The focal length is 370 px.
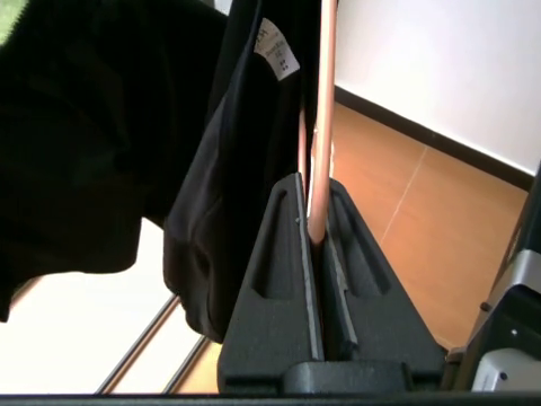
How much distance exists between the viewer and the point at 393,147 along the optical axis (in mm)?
1625

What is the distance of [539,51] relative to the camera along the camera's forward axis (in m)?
1.12

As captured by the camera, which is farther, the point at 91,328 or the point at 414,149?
the point at 414,149

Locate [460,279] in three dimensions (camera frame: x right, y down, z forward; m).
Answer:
(0.689, 0.276, 1.299)

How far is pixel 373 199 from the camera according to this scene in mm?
1476

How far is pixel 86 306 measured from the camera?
122.4cm

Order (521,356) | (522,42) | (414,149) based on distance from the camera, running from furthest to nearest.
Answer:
1. (414,149)
2. (522,42)
3. (521,356)

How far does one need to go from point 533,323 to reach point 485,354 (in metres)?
0.07

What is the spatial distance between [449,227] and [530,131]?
0.45m

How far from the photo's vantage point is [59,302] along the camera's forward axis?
1.23 meters

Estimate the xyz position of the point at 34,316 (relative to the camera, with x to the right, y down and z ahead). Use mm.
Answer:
(-769, 369, 1196)

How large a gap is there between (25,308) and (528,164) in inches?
74.38

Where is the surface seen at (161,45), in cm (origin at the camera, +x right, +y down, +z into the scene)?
(-11.1, -16.1, 37.3)

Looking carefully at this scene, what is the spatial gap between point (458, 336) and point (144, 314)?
1.05 m

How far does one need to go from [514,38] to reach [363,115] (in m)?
0.69

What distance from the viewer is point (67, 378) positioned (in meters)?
1.10

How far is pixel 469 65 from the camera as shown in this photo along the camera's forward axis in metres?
1.28

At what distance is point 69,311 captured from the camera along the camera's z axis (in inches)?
47.64

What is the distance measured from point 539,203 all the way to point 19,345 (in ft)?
4.58

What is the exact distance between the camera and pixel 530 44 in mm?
1119

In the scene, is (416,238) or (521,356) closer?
(521,356)

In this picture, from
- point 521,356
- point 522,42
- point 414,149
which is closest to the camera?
point 521,356
